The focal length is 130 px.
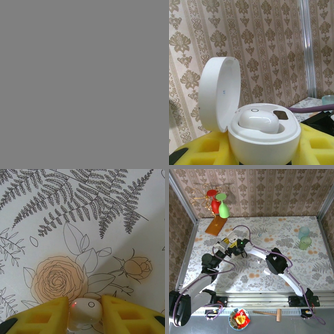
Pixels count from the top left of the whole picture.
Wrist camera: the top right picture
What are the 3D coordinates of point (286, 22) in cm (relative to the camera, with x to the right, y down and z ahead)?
(20.1, -35.0, 75.8)

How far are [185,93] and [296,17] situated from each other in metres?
0.74

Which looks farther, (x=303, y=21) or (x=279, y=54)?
(x=303, y=21)

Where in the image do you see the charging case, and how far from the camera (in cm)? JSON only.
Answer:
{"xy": [261, 142], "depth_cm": 5.5}

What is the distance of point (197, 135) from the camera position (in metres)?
0.55

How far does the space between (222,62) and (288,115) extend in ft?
0.16

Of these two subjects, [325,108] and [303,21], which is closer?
[325,108]

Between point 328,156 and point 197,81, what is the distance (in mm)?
543

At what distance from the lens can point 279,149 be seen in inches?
2.20

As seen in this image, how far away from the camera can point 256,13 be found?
65.2 cm

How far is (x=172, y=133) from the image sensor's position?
0.50m

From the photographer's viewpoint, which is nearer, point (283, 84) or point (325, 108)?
point (325, 108)

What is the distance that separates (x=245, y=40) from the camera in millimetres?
632

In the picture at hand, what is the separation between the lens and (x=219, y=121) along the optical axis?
0.07m

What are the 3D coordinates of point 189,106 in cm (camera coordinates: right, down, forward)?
(-23.5, 8.9, 52.6)

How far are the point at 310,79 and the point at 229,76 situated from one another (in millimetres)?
897

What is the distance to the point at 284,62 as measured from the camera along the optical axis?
2.533 ft

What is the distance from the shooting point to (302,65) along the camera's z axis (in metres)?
0.86
